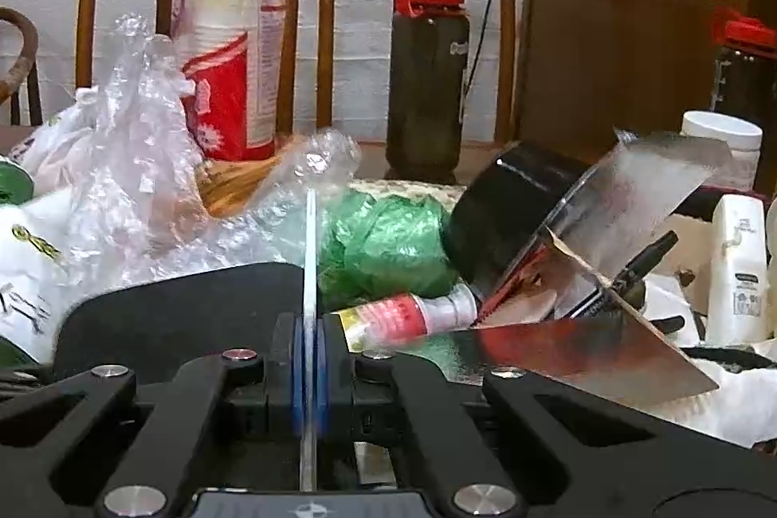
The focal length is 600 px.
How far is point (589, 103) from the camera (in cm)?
106.4
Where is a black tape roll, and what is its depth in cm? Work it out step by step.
Pixel: (508, 202)
Opposite edges: (457, 271), (548, 149)
Size in pixels = sqrt((548 - 457)**2 + (271 - 149)**2) = 152 px
Physical size ~ 6.8 cm
Depth = focal length * physical size / size in pixels = 600 * 6.8 / 152 = 26.8 cm
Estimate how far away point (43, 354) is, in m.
0.192
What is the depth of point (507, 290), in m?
0.232
